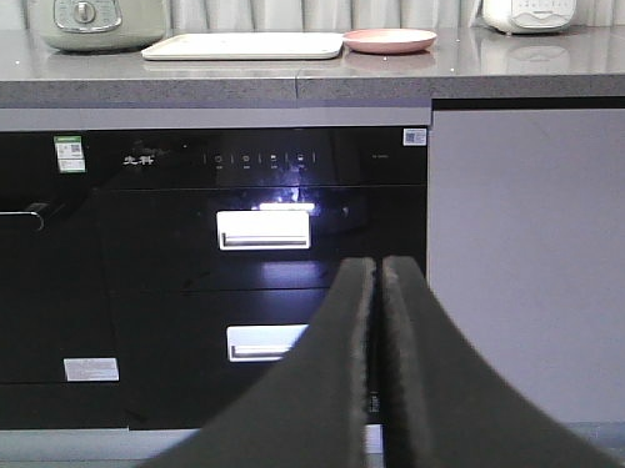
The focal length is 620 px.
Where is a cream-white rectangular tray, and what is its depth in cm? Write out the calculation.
Location: (273, 44)
Edges: (150, 46), (340, 46)
Size in pixels = 340 − 150 = 190 px
True size ≈ 38.6 cm
Distance = focal length × true size / size in pixels = 620 × 38.6 / 190 = 126.0 cm
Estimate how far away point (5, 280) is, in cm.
113.8
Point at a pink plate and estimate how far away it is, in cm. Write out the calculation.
Location: (364, 40)
Edges: (344, 41), (433, 41)
Size in pixels = 433 − 344 = 89 px
True size ≈ 17.8 cm
Distance = focal length × true size / size in pixels = 620 × 17.8 / 89 = 124.0 cm
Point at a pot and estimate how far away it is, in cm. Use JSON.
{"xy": [109, 13], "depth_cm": 121.1}
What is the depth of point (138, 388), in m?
1.230
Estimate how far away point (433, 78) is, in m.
1.024
